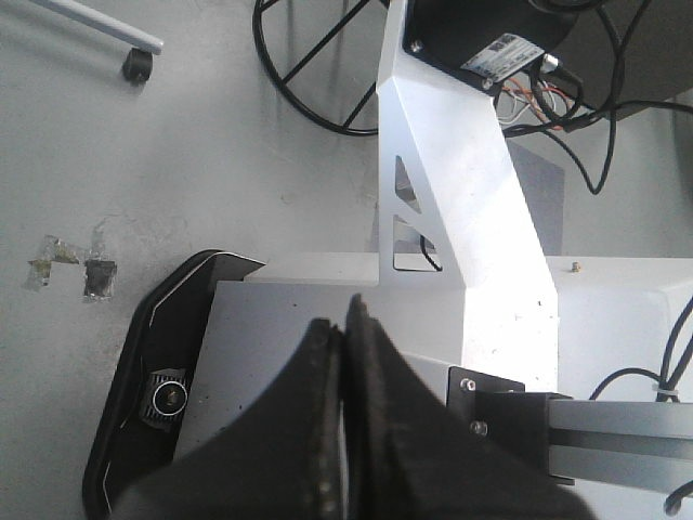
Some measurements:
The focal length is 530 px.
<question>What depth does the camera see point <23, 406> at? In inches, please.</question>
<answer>34.8 inches</answer>
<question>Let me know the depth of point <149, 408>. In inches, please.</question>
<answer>32.5 inches</answer>
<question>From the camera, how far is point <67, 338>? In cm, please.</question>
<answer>94.2 centimeters</answer>
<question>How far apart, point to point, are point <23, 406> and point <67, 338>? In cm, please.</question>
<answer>12.5 centimeters</answer>
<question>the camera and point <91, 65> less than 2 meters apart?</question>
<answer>yes</answer>
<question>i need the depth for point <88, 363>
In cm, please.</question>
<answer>94.9 centimeters</answer>
